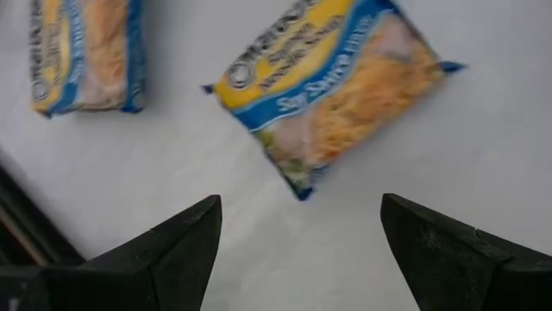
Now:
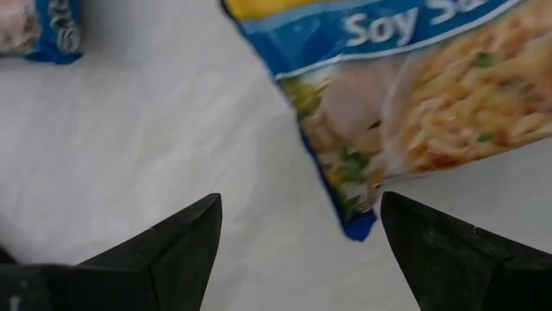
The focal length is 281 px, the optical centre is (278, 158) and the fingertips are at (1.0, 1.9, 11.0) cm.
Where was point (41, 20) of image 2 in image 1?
[128, 92]
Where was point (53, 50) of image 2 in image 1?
[130, 107]
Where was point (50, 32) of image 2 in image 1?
[131, 97]
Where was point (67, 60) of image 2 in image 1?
[136, 112]
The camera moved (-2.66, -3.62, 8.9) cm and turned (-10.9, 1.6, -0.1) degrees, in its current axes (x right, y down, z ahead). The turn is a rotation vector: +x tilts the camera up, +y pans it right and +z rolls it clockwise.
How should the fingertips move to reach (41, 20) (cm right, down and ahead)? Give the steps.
In image 1: (128, 92)
Lens distortion: small
Without the rotation = (128, 92) rotated by (10.9, -1.6, 0.1) degrees = (107, 30)
Shift in x = 107 - 41 = 66 px
Pixels from centre = 107 - 278 = -171 px
Depth = (focal length * move right - pixels from centre * move ahead) / shift = (281 * (-2.66) - (-171) * 8.9) / 66 = (-747.46 - (-1521.9)) / 66 = 774.44 / 66 = 11.7 cm
Right of the camera = (x - centre x) * depth / focal length = (41 - 278) * 11.7 / 281 = -9.9 cm
Down from the camera = (y - centre y) * depth / focal length = (20 - 158) * 11.7 / 281 = -5.7 cm
From the fingertips = (right, down, depth) - fingertips = (-9.9, -5.7, 11.7) - (1.0, 1.9, 11.0) = (-10.9, -7.6, 0.7) cm
Between the fingers? no
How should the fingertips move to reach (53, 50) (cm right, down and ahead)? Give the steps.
In image 1: (130, 107)
Lens distortion: small
Without the rotation = (130, 107) rotated by (10.9, -1.6, 0.1) degrees = (111, 47)
Shift in x = 111 - 53 = 58 px
Pixels from centre = 111 - 278 = -167 px
Depth = (focal length * move right - pixels from centre * move ahead) / shift = (281 * (-2.66) - (-167) * 8.9) / 58 = (-747.46 - (-1486.3)) / 58 = 738.84 / 58 = 12.7 cm
Right of the camera: about -10.3 cm
Down from the camera: about -5.0 cm
From the fingertips = (right, down, depth) - fingertips = (-10.3, -5.0, 12.7) - (1.0, 1.9, 11.0) = (-11.3, -6.9, 1.7) cm
Between the fingers? no
